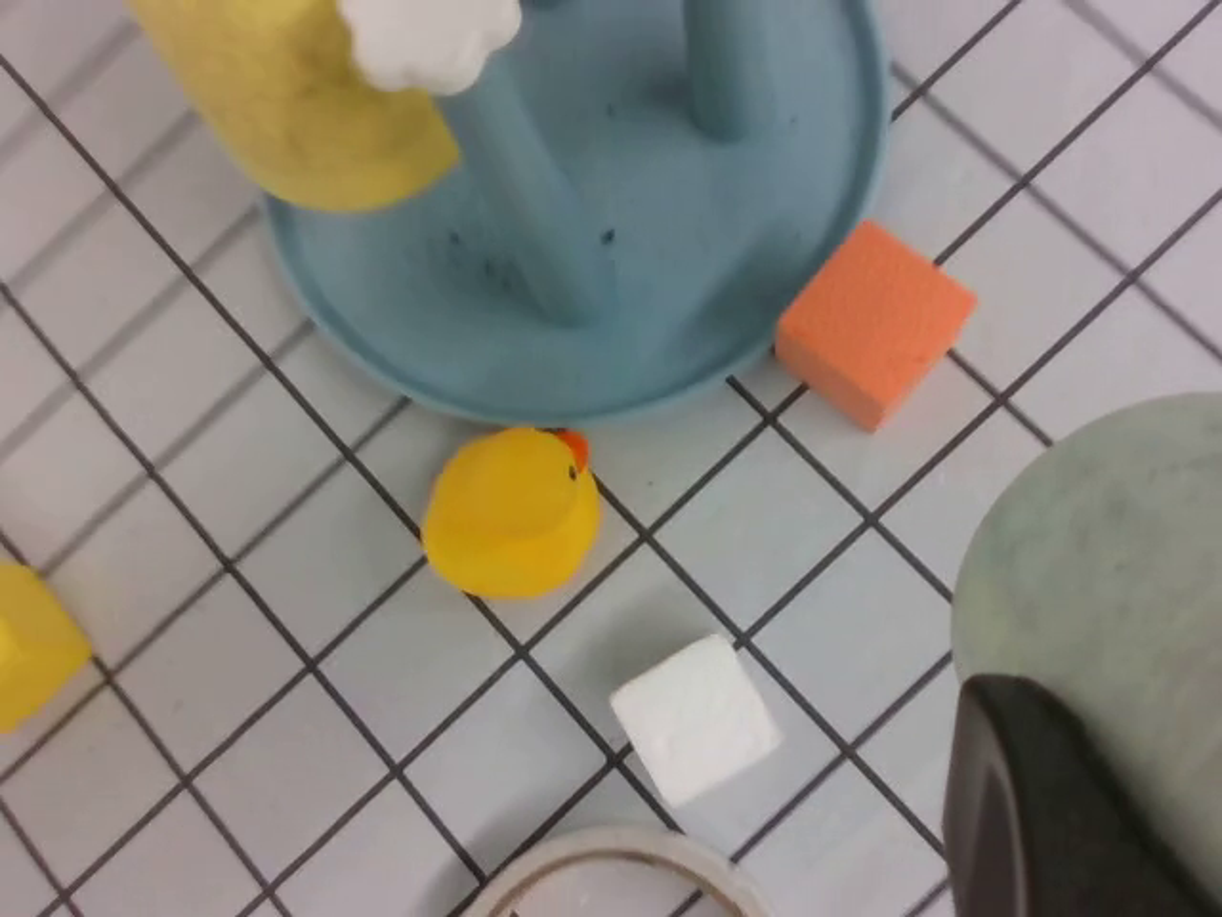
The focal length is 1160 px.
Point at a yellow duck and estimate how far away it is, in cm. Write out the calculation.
Pixel: (506, 512)
Edges: (426, 513), (600, 513)
Size in the image = 600 − 426 = 174 px
Physical size ≈ 4.8 cm
Depth = focal length × physical size ÷ size in the image = 1160 × 4.8 ÷ 174 = 32.0 cm
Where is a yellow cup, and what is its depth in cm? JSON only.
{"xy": [308, 98], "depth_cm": 24.9}
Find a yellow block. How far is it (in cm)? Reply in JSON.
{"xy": [29, 640], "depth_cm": 32.0}
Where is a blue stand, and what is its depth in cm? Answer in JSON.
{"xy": [575, 287], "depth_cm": 32.1}
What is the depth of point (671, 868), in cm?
30.8
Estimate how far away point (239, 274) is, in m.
0.365
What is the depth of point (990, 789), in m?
0.101
